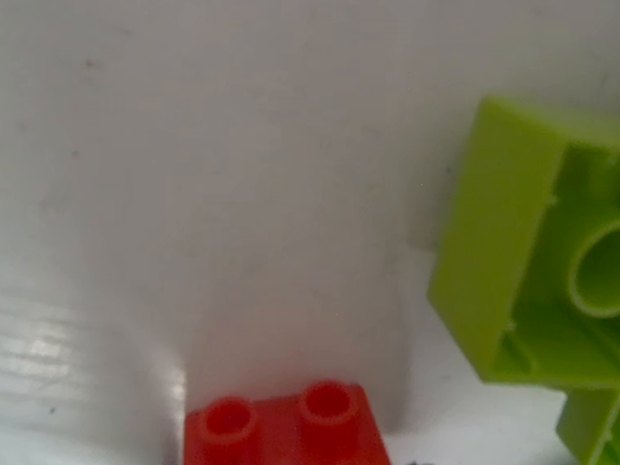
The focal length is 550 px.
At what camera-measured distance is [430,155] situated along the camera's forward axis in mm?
85

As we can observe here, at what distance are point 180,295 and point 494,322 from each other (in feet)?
0.153

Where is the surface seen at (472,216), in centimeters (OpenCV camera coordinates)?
(2.2, -0.2, 7.7)

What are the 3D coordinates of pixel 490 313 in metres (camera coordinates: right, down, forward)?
(0.023, 0.009, 0.071)

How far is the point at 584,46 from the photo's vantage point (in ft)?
0.269

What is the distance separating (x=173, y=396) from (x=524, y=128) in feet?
0.223

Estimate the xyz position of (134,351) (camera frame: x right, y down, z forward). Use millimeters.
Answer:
(-29, 18, 90)

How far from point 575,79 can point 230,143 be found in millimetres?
53

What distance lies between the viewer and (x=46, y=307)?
0.275 feet

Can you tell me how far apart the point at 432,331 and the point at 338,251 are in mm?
24

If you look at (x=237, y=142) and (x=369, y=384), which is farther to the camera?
(x=369, y=384)

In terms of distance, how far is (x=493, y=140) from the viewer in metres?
0.073

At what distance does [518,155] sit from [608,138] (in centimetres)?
1.0

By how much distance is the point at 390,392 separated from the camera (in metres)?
0.103

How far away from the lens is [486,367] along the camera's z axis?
0.236ft

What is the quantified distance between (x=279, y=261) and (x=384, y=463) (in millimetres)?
32

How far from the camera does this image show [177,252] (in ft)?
0.275

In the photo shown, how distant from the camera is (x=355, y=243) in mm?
89

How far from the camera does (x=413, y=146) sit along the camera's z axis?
8.4cm
